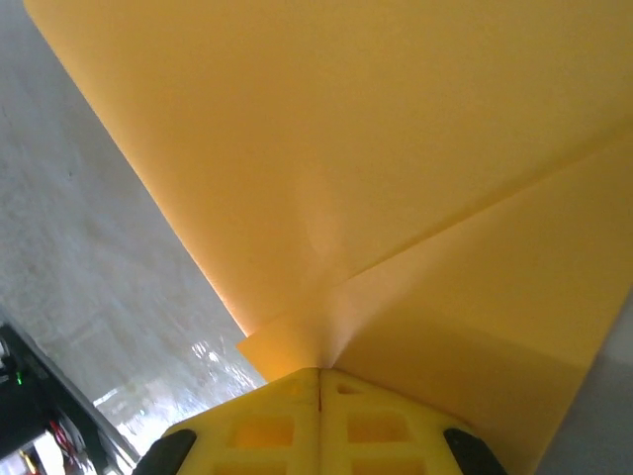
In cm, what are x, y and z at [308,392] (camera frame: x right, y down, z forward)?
(-0.2, 3.0, 7.6)

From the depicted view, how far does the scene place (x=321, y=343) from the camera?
0.088 metres

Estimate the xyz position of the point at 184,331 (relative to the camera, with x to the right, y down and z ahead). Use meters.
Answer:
(-0.046, 0.031, 0.134)

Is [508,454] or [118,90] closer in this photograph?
[508,454]

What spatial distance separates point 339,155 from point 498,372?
0.045 m

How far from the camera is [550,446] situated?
0.204 ft

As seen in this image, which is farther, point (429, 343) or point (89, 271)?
point (89, 271)

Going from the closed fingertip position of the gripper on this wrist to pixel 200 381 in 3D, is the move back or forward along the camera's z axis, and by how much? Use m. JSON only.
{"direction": "forward", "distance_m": 0.047}

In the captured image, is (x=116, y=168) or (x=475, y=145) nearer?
(x=475, y=145)

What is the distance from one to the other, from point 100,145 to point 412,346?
115 mm

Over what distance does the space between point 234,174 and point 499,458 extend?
7.6cm

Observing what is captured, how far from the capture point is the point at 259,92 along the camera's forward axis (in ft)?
0.242

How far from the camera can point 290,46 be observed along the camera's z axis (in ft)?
0.217

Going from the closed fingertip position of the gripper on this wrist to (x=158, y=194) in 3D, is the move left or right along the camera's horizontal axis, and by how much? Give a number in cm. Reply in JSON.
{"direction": "left", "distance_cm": 4.5}

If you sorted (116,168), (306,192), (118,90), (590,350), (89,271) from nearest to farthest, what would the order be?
(590,350) < (306,192) < (118,90) < (116,168) < (89,271)

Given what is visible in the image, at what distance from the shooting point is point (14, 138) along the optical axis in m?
0.177

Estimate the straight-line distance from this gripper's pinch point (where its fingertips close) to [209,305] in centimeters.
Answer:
4.3

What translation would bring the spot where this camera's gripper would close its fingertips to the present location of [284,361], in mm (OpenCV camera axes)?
(-9, -5, 5)

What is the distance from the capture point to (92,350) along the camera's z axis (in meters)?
0.221

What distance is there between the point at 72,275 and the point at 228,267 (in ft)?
0.452

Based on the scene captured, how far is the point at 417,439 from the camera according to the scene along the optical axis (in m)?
0.061

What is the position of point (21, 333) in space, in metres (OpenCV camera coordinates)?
(-0.273, 0.085, 0.356)

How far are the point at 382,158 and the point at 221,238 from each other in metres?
0.050

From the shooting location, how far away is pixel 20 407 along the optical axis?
0.325m

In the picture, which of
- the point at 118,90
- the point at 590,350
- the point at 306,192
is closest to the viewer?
the point at 590,350

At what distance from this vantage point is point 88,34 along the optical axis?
0.325 feet
